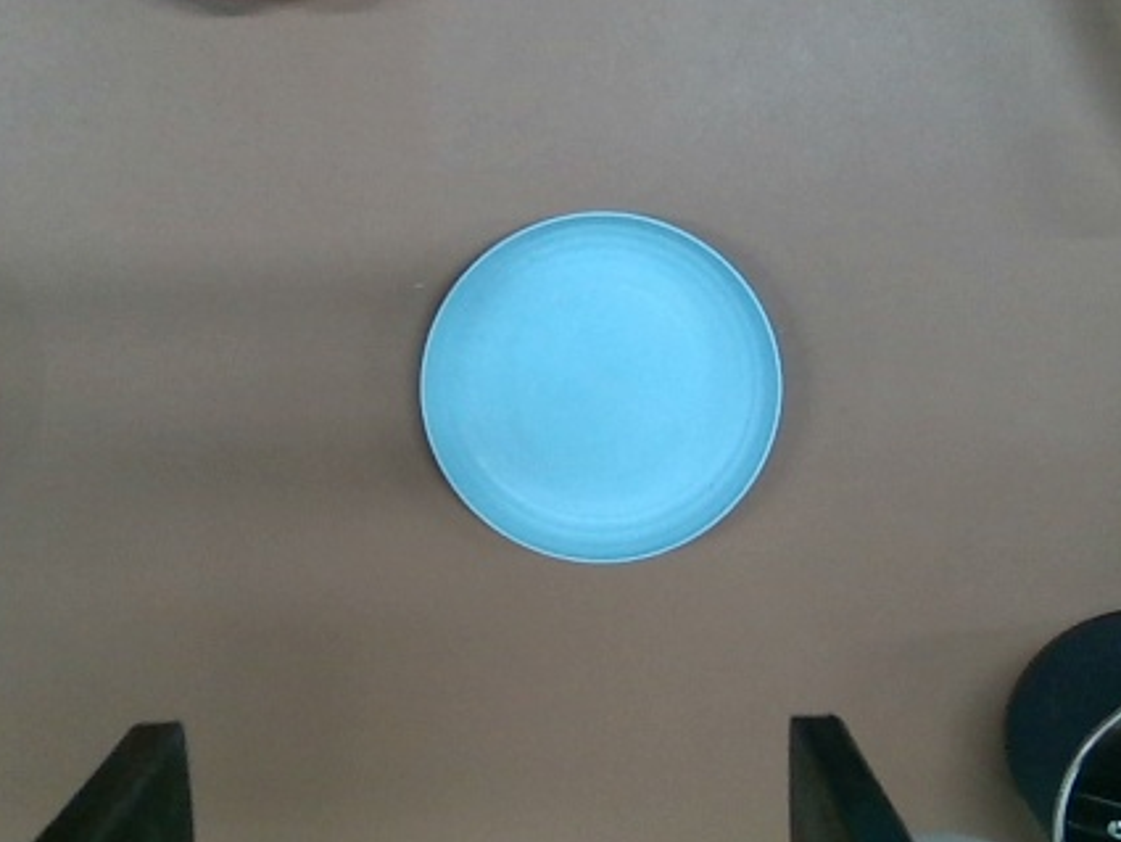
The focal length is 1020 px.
the blue plate depth (centimetres): 57.8
the blue plate span across (centimetres): 19.9
